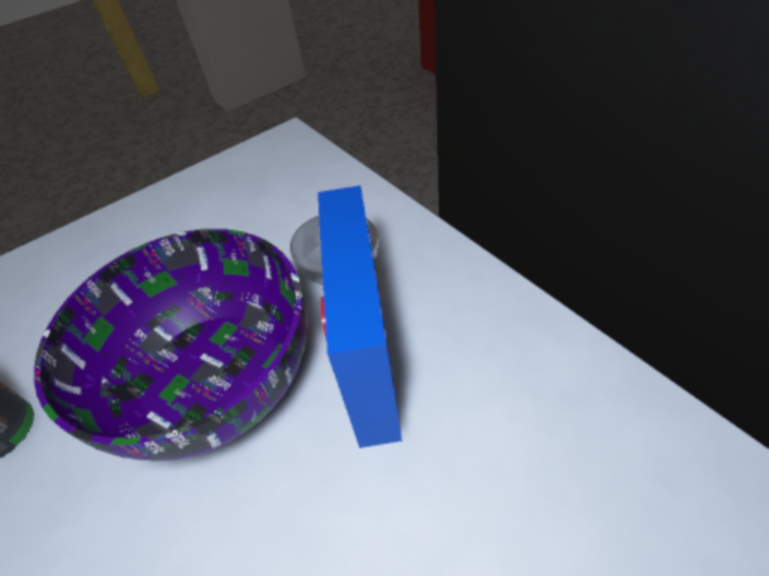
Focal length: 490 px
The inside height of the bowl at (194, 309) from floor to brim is 9 cm.
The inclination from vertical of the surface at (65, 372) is 10 degrees.
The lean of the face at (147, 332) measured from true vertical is 42 degrees.
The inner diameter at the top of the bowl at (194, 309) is 21 cm.
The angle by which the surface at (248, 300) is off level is 48 degrees.
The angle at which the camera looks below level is 49 degrees.
